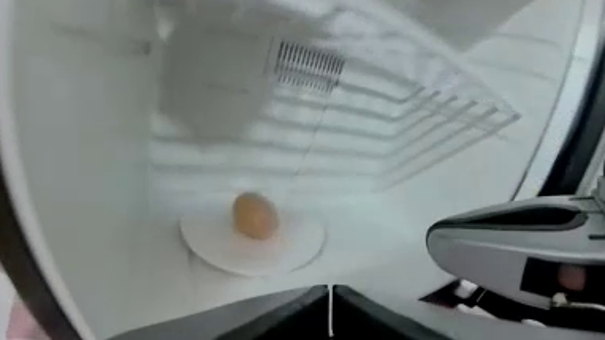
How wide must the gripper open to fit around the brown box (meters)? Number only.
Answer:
can't see any brown box
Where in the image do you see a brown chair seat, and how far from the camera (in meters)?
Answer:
no brown chair seat in this image
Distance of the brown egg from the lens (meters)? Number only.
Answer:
0.228
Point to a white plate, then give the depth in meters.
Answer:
(222, 247), 0.215 meters
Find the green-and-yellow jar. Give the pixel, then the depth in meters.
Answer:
not visible
